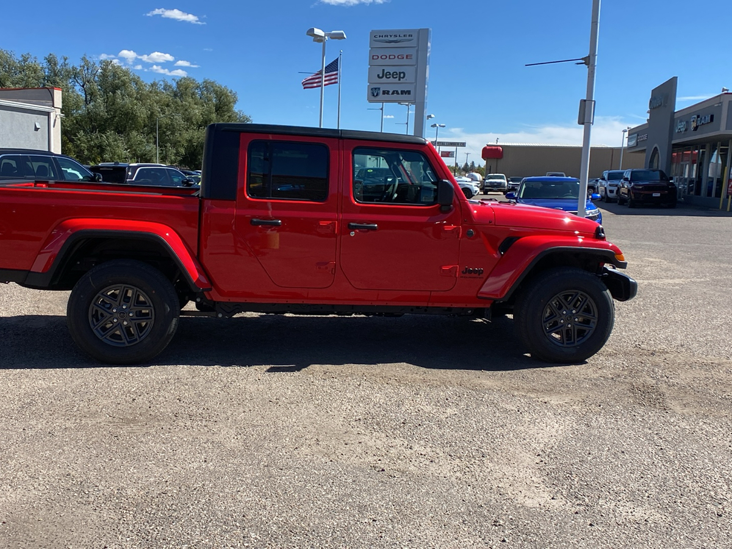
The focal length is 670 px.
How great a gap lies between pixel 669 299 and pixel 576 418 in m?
5.19

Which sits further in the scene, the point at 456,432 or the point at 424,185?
the point at 424,185

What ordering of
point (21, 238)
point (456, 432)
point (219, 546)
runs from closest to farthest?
1. point (219, 546)
2. point (456, 432)
3. point (21, 238)

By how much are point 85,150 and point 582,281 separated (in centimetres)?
4395

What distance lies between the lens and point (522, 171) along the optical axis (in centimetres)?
6710

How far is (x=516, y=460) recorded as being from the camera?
152 inches

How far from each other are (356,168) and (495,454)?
8.44 ft

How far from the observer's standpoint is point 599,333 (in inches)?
228

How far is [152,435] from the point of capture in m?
3.97

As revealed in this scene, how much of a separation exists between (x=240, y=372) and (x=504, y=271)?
2.31 metres

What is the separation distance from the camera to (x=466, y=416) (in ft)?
14.7

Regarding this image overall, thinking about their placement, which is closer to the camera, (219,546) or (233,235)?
(219,546)

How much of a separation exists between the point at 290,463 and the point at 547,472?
1.42 meters

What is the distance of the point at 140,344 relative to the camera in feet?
17.1

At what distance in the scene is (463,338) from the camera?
6.59 metres

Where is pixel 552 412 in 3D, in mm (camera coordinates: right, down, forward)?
(1273, 946, 4630)

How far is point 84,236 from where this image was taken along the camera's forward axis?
5026 mm

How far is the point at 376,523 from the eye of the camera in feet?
10.2

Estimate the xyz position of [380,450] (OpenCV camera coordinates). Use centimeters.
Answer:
(9, 103, 391)

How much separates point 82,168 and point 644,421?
436 inches

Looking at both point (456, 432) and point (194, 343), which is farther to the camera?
point (194, 343)

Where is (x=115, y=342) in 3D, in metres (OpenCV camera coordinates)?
(-2.00, 0.54, 5.24)

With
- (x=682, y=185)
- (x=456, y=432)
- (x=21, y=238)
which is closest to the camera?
(x=456, y=432)
